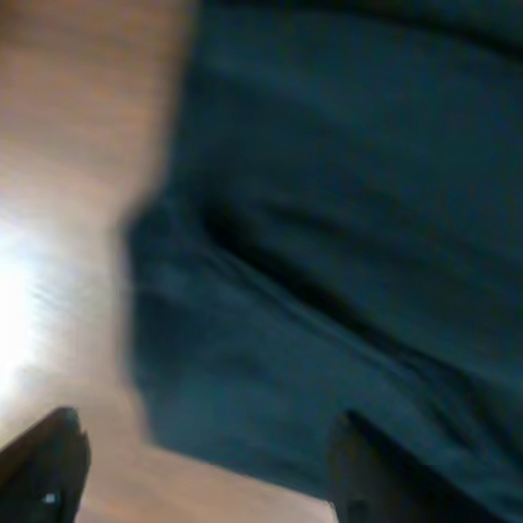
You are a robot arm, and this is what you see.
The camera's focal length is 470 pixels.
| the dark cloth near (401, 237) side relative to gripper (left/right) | Right. |
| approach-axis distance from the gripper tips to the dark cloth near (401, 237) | 122mm. |
